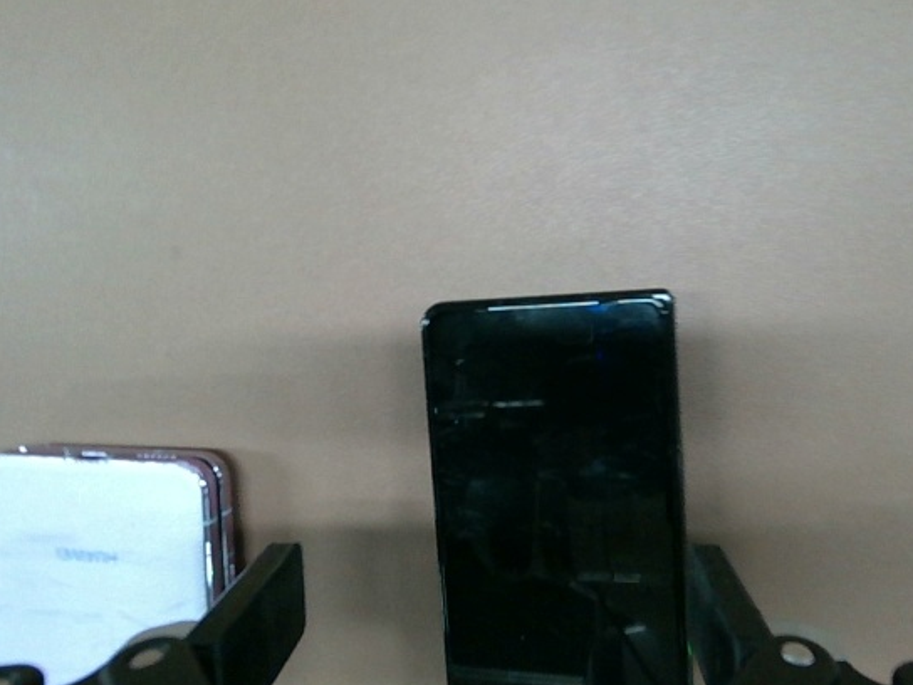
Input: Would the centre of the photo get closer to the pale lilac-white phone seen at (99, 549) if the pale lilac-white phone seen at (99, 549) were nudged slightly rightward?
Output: yes
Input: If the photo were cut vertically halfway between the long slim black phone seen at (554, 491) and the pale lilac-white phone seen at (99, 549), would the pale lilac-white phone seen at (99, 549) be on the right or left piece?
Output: left
